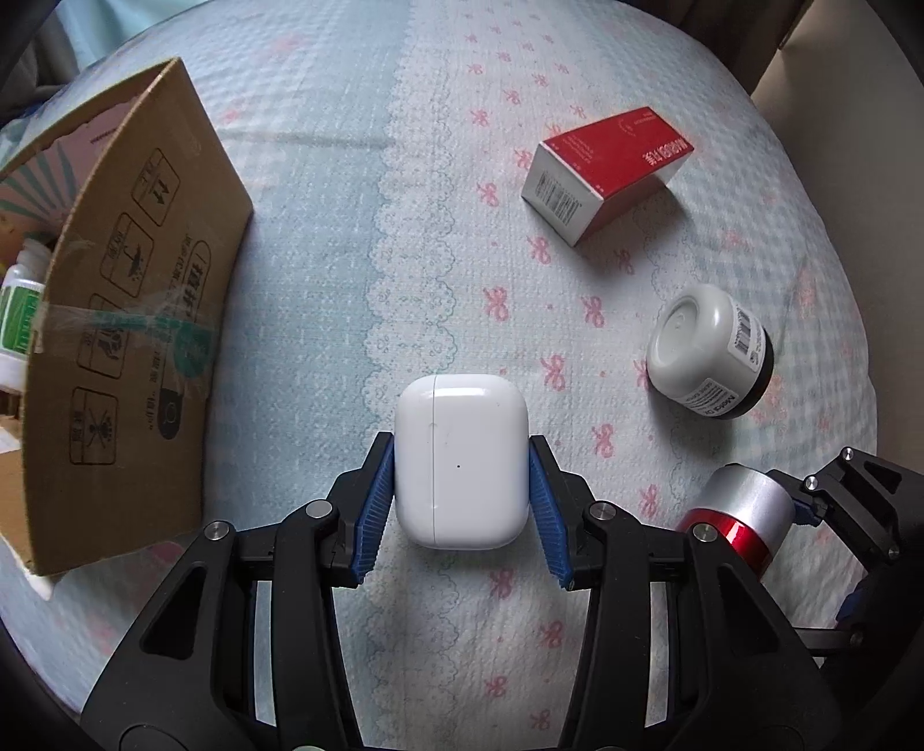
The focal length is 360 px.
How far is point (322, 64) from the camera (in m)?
0.186
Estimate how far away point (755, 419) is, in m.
0.158
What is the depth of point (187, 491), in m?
0.107
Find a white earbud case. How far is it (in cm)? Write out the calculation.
Pixel: (460, 428)
Endpoints: (395, 461), (528, 461)
Size in pixels = 528 − 395 = 133 px
Real size ≈ 4.3 cm
Depth = focal length × real size / size in pixels = 360 × 4.3 / 133 = 11.6 cm
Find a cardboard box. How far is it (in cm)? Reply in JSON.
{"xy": [595, 170], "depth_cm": 13.7}
